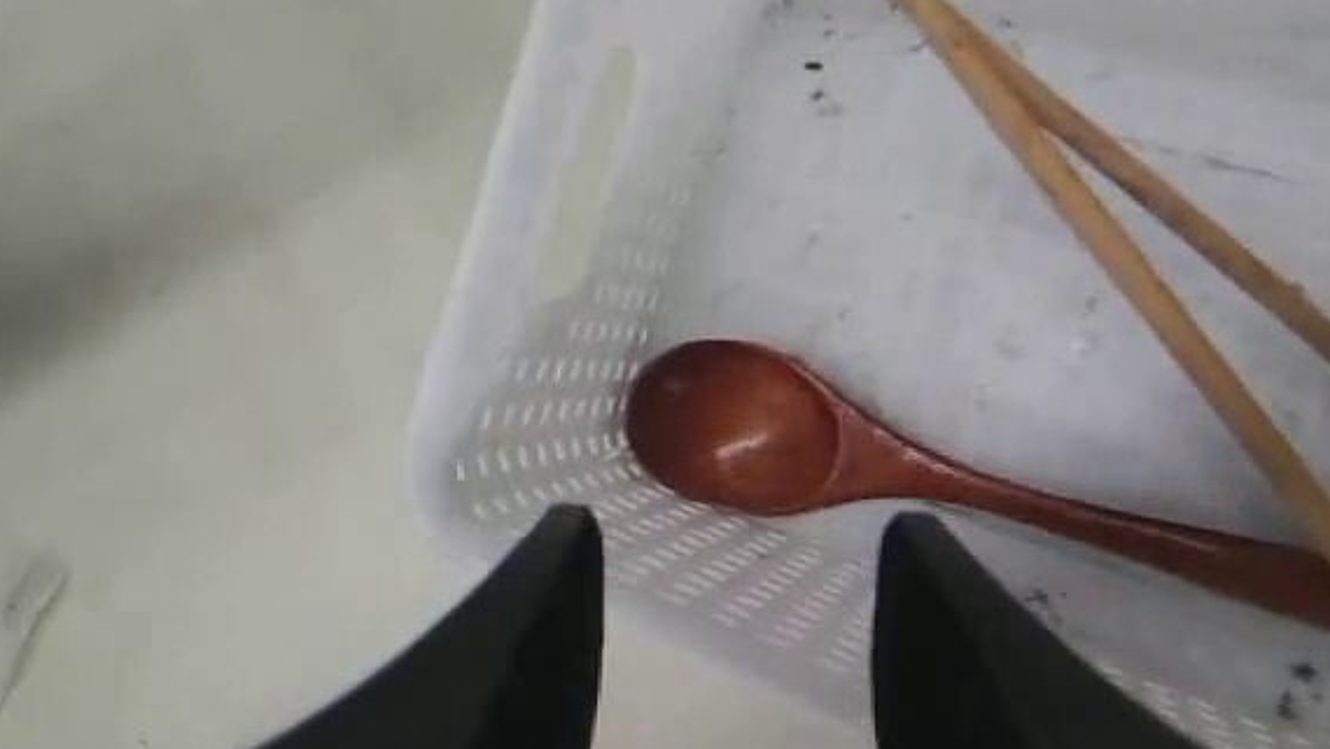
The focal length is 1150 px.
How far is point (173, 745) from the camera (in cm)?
31.5
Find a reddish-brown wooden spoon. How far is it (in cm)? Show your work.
Location: (759, 423)
Opposite edges: (625, 401), (1318, 555)
Span in the image = sqrt((1318 - 625)**2 + (555 - 401)**2) = 710 px
Real span ~ 15.4 cm
Distance = focal length * real span / span in the image = 1150 * 15.4 / 710 = 24.9 cm
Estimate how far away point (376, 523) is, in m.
0.305
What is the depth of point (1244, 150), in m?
0.256
